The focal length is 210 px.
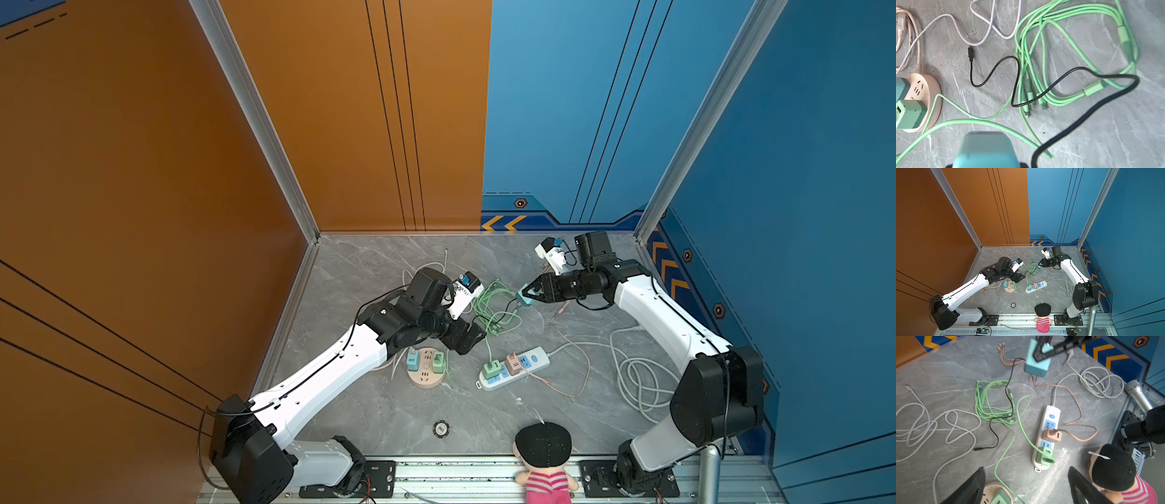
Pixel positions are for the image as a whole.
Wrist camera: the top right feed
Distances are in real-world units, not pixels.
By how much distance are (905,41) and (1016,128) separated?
12.50 inches

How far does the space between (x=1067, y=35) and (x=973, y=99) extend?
0.172 m

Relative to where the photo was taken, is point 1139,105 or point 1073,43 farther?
point 1073,43

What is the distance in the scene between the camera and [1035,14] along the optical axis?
285mm

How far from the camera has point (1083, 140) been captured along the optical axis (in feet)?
0.883

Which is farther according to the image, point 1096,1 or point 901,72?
point 901,72

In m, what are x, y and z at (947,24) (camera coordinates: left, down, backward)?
(0.161, -0.106, -0.369)

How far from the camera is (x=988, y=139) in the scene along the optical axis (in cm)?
10.0

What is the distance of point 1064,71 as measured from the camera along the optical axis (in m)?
0.282

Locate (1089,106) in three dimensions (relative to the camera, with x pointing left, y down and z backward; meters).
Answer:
(-0.065, 0.023, -0.269)

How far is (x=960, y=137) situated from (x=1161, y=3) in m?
0.315

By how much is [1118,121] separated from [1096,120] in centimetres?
2.2

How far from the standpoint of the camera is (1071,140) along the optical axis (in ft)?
0.897

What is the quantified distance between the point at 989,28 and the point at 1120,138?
0.220m

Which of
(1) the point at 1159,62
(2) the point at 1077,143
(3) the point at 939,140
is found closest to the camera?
(1) the point at 1159,62

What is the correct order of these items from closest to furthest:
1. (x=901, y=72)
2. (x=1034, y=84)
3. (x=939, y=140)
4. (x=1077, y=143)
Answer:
(x=1077, y=143) → (x=1034, y=84) → (x=939, y=140) → (x=901, y=72)

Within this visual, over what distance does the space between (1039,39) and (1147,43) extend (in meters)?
0.121

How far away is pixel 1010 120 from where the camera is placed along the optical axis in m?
0.305

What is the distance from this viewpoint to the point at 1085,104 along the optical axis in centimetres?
27.0

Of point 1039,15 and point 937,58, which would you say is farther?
point 937,58

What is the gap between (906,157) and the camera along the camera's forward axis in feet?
1.254

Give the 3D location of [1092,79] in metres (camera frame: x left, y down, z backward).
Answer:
(-0.070, -0.007, -0.270)

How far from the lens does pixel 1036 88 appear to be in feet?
0.952
